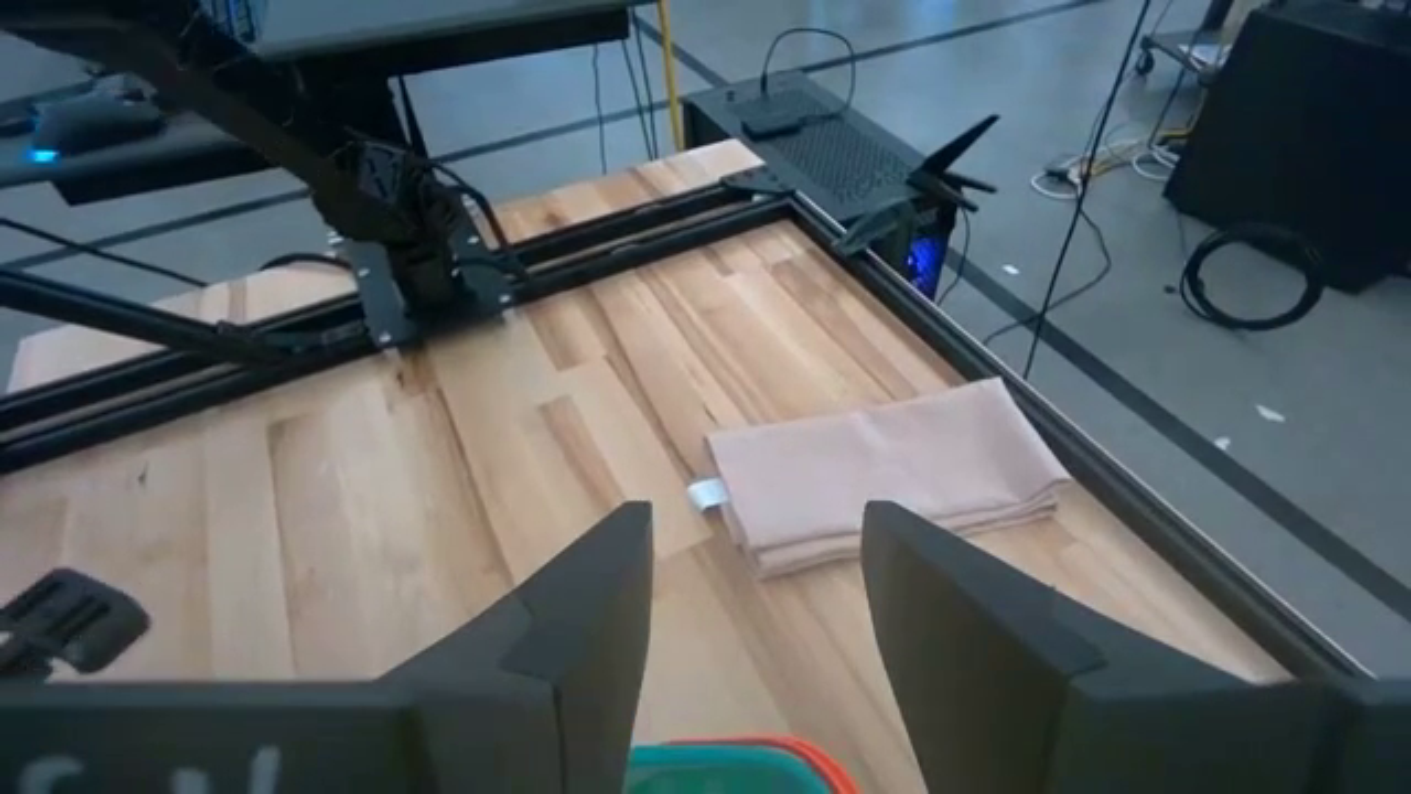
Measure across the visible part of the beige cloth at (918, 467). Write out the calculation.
Physical span ~ 23.1 cm
Opposite edges: (722, 508), (1041, 442)
Span in pixels = sqrt((1041 - 722)**2 + (508 - 442)**2) = 326 px
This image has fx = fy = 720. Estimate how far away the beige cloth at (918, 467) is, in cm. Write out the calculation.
Depth = focal length * physical span / span in pixels = 720 * 23.1 / 326 = 51.0 cm
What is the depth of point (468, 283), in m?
0.64
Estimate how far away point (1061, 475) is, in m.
0.48
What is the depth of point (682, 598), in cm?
45.9
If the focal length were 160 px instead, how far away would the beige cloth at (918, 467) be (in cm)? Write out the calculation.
Depth = focal length * physical span / span in pixels = 160 * 23.1 / 326 = 11.3 cm
